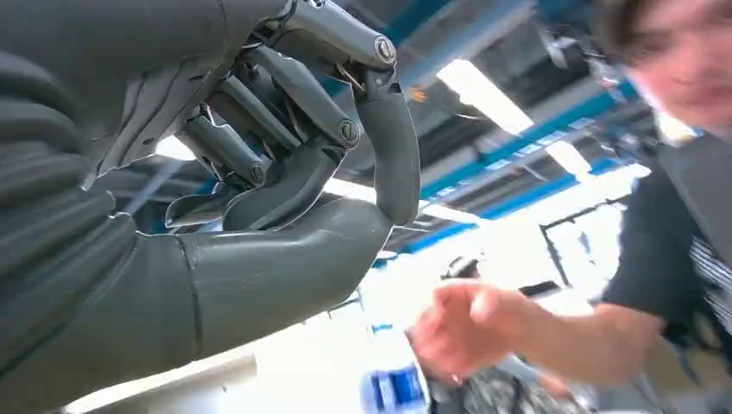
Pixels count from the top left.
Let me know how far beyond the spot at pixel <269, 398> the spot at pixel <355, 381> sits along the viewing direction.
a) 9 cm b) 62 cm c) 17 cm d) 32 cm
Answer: a
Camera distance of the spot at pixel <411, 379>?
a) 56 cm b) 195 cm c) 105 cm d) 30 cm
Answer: a
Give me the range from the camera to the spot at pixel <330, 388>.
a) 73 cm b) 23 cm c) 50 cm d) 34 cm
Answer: c
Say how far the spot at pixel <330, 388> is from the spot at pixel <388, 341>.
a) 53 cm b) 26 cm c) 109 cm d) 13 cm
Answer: d
